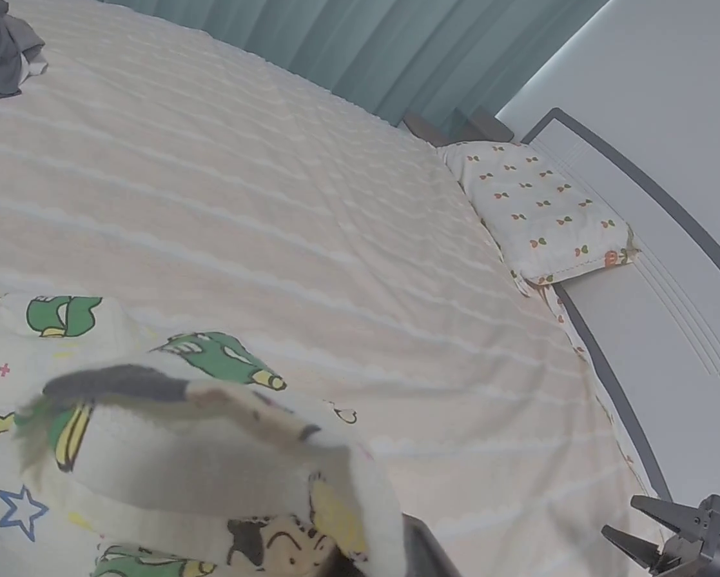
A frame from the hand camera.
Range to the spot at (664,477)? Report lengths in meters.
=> Maybe 0.513 m.
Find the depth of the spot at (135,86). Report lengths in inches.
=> 17.7 in, roughly.
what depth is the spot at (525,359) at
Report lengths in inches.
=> I'd estimate 20.3 in.
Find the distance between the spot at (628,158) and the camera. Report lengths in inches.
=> The spot at (628,158) sits about 33.7 in away.
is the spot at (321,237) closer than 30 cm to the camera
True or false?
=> False.
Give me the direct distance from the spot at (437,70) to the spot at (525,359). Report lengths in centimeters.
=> Approximately 138.9 cm.
